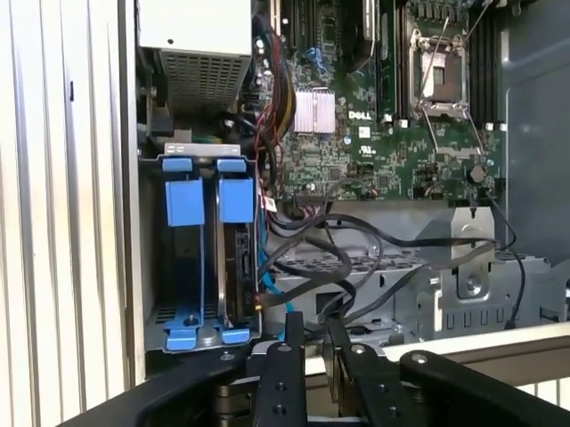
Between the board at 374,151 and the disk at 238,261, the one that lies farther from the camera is the board.
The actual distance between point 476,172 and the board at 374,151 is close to one hundred thirty-four millimetres.
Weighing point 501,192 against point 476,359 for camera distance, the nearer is point 476,359.
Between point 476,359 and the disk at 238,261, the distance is one hundred eighty-one millimetres.
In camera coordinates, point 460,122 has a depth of four hundred fourteen millimetres.
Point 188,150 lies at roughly two hundred five millimetres from the camera.
